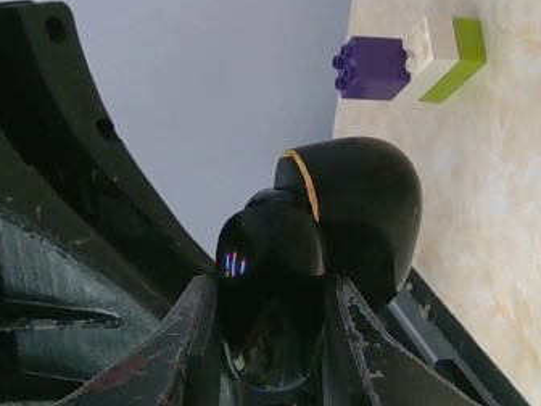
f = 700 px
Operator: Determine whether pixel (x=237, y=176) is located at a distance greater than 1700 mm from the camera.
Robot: no
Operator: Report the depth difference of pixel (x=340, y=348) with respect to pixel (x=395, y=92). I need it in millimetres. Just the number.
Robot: -364
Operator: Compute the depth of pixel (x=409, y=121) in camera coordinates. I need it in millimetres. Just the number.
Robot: 552
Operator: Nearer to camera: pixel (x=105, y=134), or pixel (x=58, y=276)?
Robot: pixel (x=58, y=276)
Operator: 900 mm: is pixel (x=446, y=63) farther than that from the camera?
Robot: no
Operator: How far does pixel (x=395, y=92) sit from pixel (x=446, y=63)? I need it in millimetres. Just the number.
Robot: 47
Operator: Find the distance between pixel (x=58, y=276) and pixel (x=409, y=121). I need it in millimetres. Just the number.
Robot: 422
